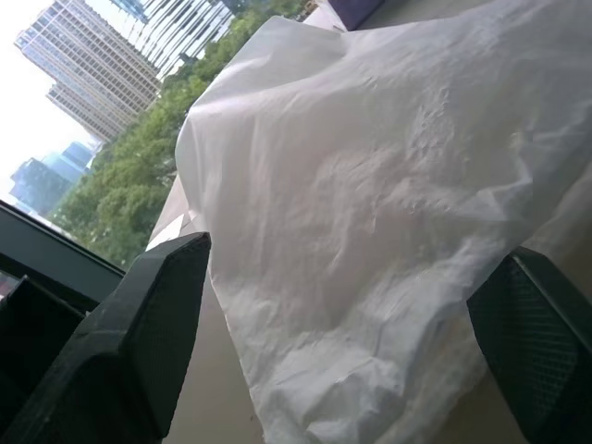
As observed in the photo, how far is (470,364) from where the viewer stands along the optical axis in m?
0.081

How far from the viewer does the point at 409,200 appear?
0.089m

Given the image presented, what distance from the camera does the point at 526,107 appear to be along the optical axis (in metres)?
0.083

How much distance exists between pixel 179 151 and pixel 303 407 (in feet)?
0.591

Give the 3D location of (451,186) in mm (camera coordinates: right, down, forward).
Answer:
(36, -8, 84)

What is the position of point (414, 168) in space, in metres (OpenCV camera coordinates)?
(0.031, -0.014, 0.095)

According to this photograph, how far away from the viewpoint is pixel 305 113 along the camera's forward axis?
0.466 feet

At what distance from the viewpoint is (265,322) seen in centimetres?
13.1

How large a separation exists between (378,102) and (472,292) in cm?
6.9

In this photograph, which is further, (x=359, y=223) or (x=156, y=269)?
(x=359, y=223)

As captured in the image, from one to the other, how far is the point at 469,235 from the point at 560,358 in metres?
0.027

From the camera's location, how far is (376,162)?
11.0 centimetres

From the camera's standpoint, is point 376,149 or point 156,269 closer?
point 156,269

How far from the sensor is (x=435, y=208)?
0.269 ft

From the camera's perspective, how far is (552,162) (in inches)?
3.03

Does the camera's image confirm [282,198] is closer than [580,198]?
No

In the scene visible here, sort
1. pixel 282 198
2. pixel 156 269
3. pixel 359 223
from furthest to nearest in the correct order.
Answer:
1. pixel 282 198
2. pixel 359 223
3. pixel 156 269

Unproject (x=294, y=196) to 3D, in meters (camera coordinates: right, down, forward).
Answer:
(-0.001, -0.010, 0.140)

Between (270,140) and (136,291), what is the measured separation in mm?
104

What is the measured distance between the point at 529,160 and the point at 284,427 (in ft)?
0.282

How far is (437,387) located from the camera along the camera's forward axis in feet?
0.260

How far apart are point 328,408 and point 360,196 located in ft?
0.189

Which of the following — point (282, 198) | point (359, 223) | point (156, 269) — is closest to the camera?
point (156, 269)
